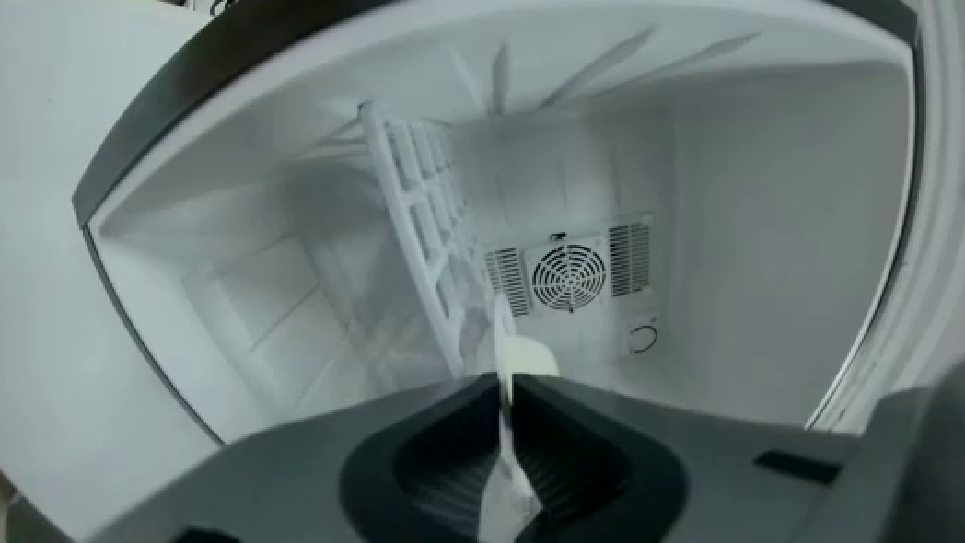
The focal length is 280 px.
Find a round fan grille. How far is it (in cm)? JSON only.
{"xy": [569, 277], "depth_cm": 29.0}
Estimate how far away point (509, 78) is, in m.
0.10
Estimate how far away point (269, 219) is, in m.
0.19
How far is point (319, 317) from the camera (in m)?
0.23
